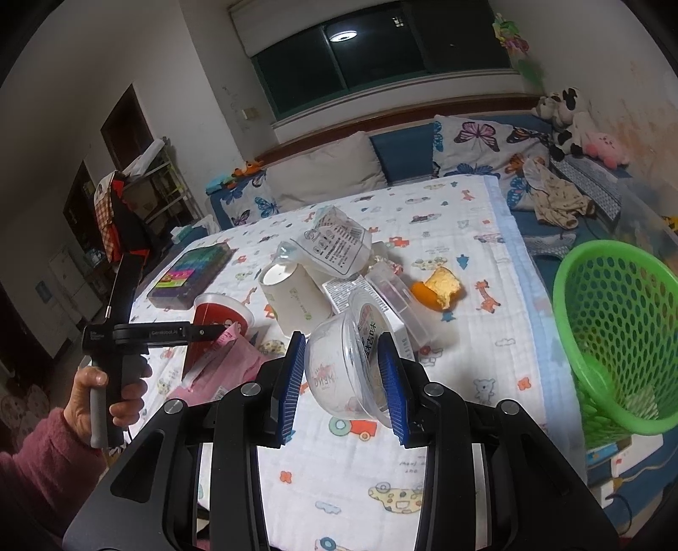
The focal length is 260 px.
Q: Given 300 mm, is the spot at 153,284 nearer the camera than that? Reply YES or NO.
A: NO
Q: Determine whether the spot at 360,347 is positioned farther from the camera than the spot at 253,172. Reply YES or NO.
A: NO
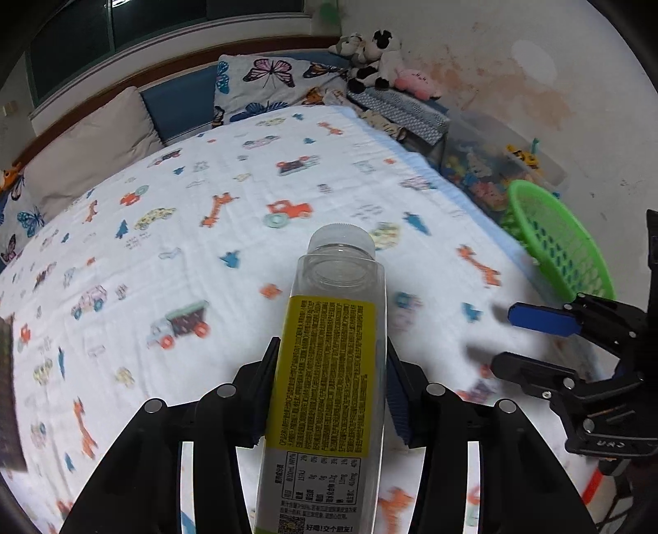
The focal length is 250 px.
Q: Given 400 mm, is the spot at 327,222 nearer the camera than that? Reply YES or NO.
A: YES
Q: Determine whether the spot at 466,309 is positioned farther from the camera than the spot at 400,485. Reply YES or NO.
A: YES
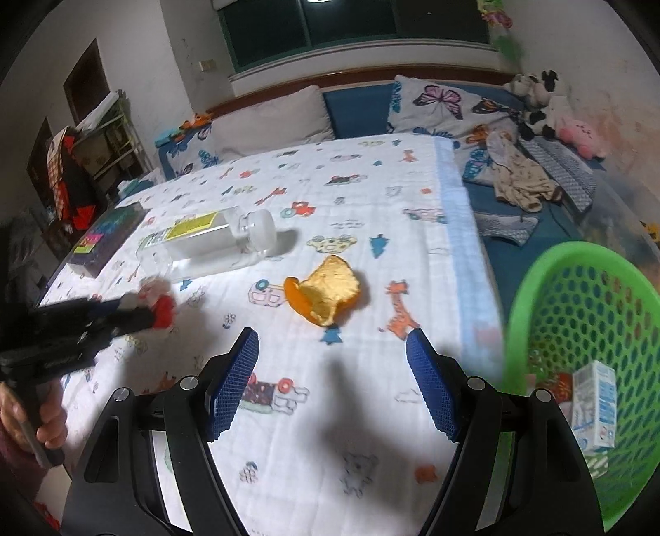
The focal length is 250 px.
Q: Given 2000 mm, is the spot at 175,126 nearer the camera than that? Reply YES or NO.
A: YES
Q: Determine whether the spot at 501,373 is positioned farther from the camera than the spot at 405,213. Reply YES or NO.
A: NO
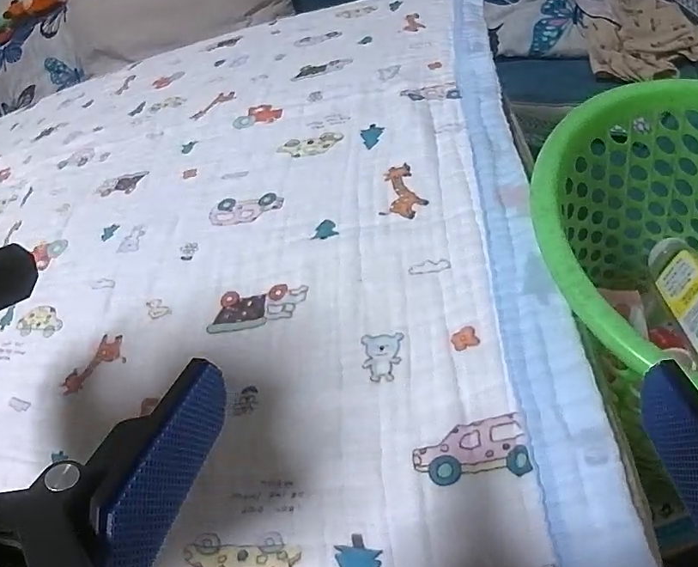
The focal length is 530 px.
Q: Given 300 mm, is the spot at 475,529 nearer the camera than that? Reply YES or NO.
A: YES
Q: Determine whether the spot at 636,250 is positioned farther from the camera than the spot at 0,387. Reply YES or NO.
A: YES
